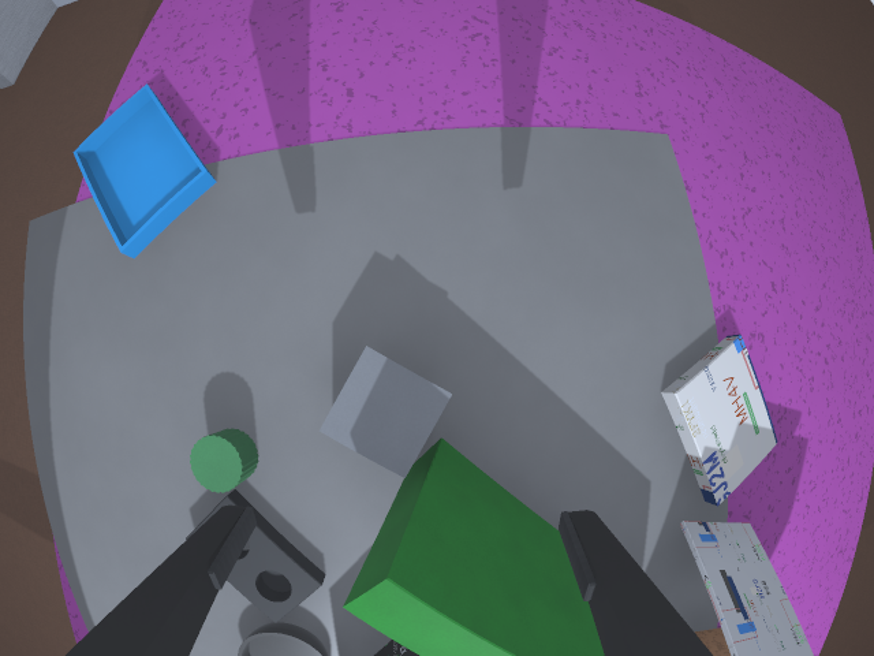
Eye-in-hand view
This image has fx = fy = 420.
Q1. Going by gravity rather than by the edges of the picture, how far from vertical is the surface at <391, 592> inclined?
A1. 66 deg.

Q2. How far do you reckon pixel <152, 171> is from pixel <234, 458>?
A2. 16.5 cm.

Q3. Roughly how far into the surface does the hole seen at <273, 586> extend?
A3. 1.1 cm.

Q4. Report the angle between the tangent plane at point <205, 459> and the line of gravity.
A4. 90 deg.

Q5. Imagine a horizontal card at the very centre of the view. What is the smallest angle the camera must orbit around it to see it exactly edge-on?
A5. 82 deg.

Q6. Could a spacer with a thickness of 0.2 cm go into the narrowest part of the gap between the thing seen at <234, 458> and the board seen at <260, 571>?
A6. Yes.

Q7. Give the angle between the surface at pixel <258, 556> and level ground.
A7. 0 deg.

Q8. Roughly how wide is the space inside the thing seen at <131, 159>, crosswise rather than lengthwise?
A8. 5.8 cm.

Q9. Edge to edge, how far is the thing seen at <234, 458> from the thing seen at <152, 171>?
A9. 10.6 cm.

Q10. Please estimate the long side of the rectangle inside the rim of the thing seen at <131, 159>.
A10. 8.6 cm.

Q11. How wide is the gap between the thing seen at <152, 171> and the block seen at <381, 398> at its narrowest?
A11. 12.4 cm.

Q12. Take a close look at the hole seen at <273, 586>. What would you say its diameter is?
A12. 1.9 cm.

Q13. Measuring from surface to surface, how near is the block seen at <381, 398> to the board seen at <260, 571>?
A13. 6.3 cm.

